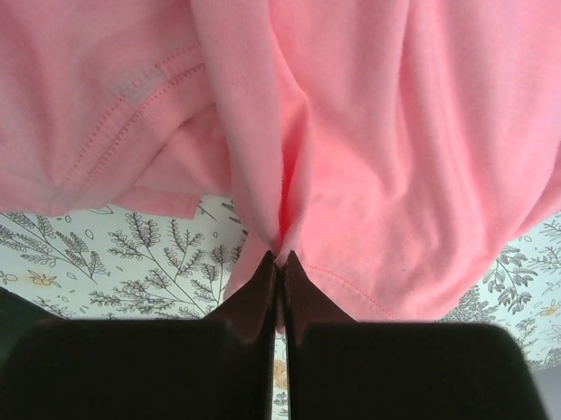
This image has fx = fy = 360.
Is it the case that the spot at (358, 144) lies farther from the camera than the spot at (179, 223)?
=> No.
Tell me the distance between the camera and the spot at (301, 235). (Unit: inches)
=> 7.8 inches.
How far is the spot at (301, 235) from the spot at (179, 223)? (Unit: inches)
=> 2.6 inches.
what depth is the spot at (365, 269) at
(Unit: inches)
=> 8.5 inches.
